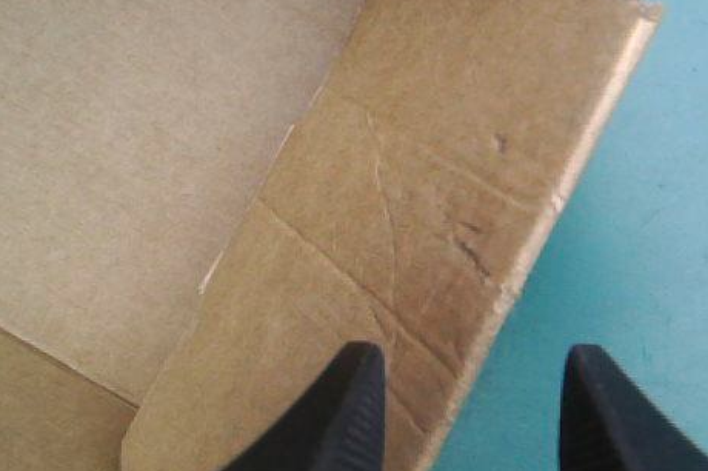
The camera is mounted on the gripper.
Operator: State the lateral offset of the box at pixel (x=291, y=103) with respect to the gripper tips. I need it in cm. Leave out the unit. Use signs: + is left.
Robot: 5.9
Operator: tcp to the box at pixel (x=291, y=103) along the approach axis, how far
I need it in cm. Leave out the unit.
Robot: 14.4
